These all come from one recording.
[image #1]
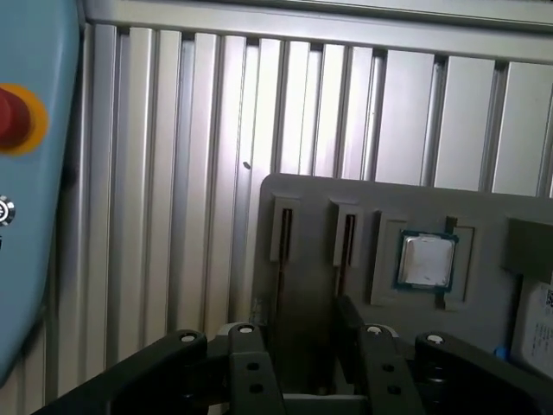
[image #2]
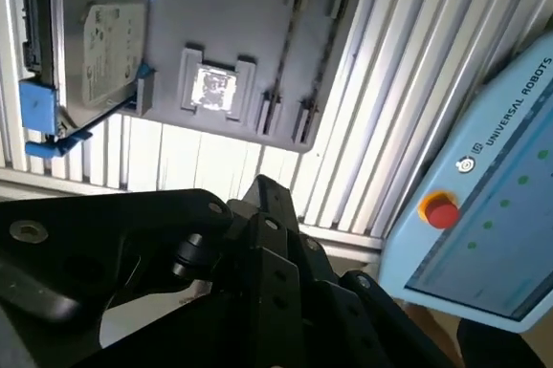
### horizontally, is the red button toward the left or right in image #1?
left

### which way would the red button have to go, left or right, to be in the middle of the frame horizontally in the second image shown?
left

